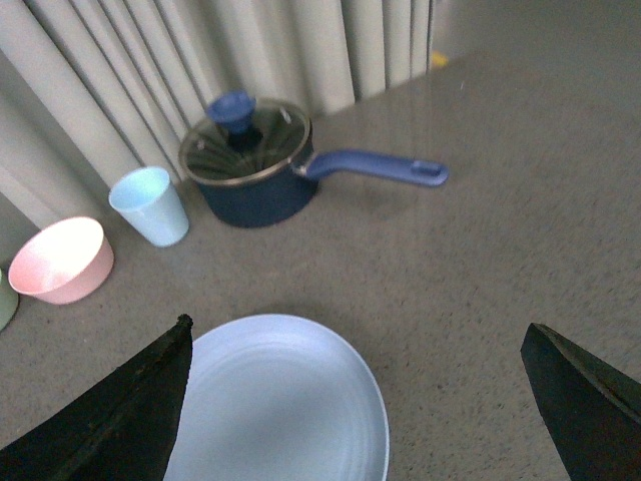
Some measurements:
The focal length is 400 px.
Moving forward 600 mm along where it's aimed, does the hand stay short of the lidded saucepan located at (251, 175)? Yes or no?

no

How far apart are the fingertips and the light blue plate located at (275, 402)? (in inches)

11.6

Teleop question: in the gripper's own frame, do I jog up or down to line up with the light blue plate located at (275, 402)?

down

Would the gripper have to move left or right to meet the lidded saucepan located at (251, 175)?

left

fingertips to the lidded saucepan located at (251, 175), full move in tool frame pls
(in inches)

left 3.4, down 3.4 and forward 13.8

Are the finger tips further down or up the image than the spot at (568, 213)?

down

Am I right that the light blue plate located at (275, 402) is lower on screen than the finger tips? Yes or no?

yes

